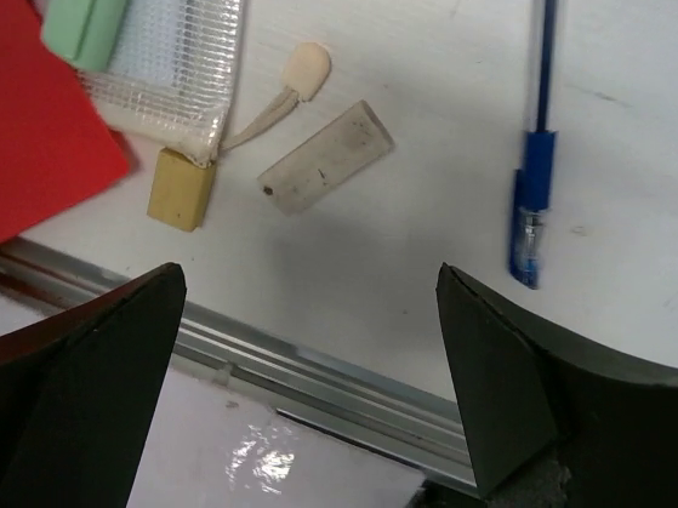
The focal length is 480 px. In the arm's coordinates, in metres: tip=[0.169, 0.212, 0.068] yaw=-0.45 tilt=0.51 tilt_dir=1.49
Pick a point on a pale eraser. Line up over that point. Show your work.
Pale eraser: at (325, 157)
Spot straight below the gripper: (343, 209)
Error right in the picture ~ -0.007 m
Error up in the picture ~ 0.023 m
Picture right, in the arm's axes = (cos(yaw), sin(yaw)) = (cos(-0.45), sin(-0.45)) = (0.900, -0.435)
Picture up, in the arm's axes = (-sin(yaw), cos(yaw)) = (0.435, 0.900)
Move = error right * picture right + error up * picture up = -0.007 * (0.900, -0.435) + 0.023 * (0.435, 0.900) = (0.004, 0.024) m
Goal = tip + move = (0.169, 0.212) + (0.004, 0.024) = (0.173, 0.236) m
Distance to move = sqrt(0.004**2 + 0.024**2) = 0.024 m
Lined up before the move (within 0.02 m)? 0.024 >= 0.02, so no
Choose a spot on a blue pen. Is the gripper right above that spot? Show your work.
Blue pen: at (536, 187)
Spot straight below the gripper: (343, 209)
Error right in the picture ~ 0.074 m
Error up in the picture ~ 0.018 m
Picture right, in the arm's axes = (cos(yaw), sin(yaw)) = (cos(-0.45), sin(-0.45)) = (0.900, -0.435)
Picture up, in the arm's axes = (-sin(yaw), cos(yaw)) = (0.435, 0.900)
Move = error right * picture right + error up * picture up = 0.074 * (0.900, -0.435) + 0.018 * (0.435, 0.900) = (0.074, -0.016) m
Goal = tip + move = (0.169, 0.212) + (0.074, -0.016) = (0.243, 0.196) m
Distance to move = sqrt(0.074**2 + (-0.016)**2) = 0.076 m
Lined up (within 0.02 m)? 0.076 >= 0.02, so no
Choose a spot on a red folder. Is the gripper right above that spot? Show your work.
Red folder: at (3, 120)
Spot straight below the gripper: (343, 209)
Error right in the picture ~ -0.148 m
Error up in the picture ~ 0.034 m
Picture right, in the arm's axes = (cos(yaw), sin(yaw)) = (cos(-0.45), sin(-0.45)) = (0.900, -0.435)
Picture up, in the arm's axes = (-sin(yaw), cos(yaw)) = (0.435, 0.900)
Move = error right * picture right + error up * picture up = -0.148 * (0.900, -0.435) + 0.034 * (0.435, 0.900) = (-0.118, 0.095) m
Goal = tip + move = (0.169, 0.212) + (-0.118, 0.095) = (0.051, 0.307) m
Distance to move = sqrt((-0.118)**2 + 0.095**2) = 0.151 m
Lined up (within 0.02 m)? 0.151 >= 0.02, so no
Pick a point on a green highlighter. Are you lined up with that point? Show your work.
Green highlighter: at (93, 5)
Spot straight below the gripper: (343, 209)
Error right in the picture ~ -0.087 m
Error up in the picture ~ 0.078 m
Picture right, in the arm's axes = (cos(yaw), sin(yaw)) = (cos(-0.45), sin(-0.45)) = (0.900, -0.435)
Picture up, in the arm's axes = (-sin(yaw), cos(yaw)) = (0.435, 0.900)
Move = error right * picture right + error up * picture up = -0.087 * (0.900, -0.435) + 0.078 * (0.435, 0.900) = (-0.044, 0.108) m
Goal = tip + move = (0.169, 0.212) + (-0.044, 0.108) = (0.125, 0.320) m
Distance to move = sqrt((-0.044)**2 + 0.108**2) = 0.117 m
Lined up (within 0.02 m)? 0.117 >= 0.02, so no
